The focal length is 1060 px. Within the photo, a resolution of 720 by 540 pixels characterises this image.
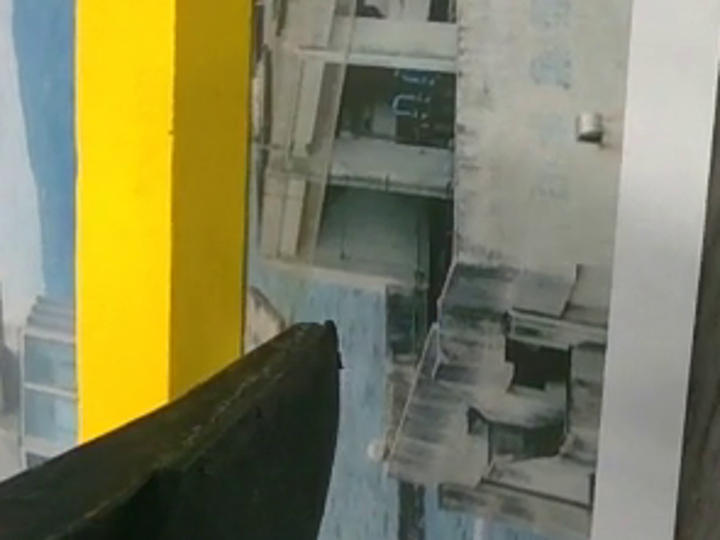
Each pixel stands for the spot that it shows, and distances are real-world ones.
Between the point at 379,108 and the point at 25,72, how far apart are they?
7.6 centimetres

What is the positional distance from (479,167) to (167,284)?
0.05 metres

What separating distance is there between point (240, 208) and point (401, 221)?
2.9 centimetres

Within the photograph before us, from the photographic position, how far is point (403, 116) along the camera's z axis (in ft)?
0.58

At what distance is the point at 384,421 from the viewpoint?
7.53 inches

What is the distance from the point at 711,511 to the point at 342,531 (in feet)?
0.23

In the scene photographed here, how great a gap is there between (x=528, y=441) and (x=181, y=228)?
2.62 inches

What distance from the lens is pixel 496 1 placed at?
0.537 ft

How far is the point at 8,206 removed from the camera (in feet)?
0.74

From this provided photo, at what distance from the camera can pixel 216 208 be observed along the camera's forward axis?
0.18 meters

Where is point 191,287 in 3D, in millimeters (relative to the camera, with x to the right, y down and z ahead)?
(-27, 3, 184)

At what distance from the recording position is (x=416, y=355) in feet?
0.61

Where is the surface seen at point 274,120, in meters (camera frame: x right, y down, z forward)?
(-0.014, -0.026, 0.189)

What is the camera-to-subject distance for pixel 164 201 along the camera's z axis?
0.578 ft

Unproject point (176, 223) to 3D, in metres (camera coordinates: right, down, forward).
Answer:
(-0.028, -0.008, 0.178)

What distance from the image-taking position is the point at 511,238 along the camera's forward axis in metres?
0.17

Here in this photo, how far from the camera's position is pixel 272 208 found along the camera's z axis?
19.3cm

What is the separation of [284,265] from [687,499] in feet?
0.27
